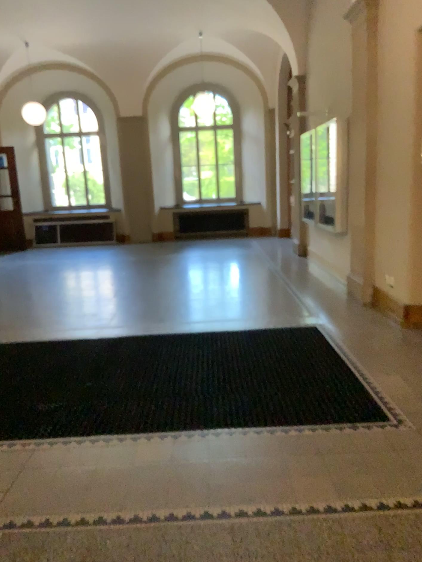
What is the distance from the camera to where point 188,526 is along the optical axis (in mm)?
2092

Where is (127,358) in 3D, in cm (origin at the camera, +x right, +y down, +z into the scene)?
(-73, 67, 424)

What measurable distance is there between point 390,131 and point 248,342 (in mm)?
2465

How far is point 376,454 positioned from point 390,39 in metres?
3.97

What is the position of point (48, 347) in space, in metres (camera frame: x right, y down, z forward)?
(-1.54, 0.63, 4.59)

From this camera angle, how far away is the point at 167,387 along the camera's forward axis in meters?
3.58

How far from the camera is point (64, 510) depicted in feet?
7.30

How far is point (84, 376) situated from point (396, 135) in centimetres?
355

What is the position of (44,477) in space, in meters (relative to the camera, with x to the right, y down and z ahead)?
(-0.86, 1.01, 2.50)

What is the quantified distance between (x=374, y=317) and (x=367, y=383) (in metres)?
1.67

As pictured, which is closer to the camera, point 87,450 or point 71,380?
point 87,450

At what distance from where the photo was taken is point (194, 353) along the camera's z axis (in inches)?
169

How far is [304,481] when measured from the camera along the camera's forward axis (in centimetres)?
236

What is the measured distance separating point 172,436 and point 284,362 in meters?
1.39

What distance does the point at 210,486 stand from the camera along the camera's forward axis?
7.73 ft

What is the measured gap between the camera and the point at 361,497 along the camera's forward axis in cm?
223

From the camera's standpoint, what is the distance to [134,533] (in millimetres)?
2066

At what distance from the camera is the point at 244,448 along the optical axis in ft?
8.85

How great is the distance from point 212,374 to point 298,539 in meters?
1.87
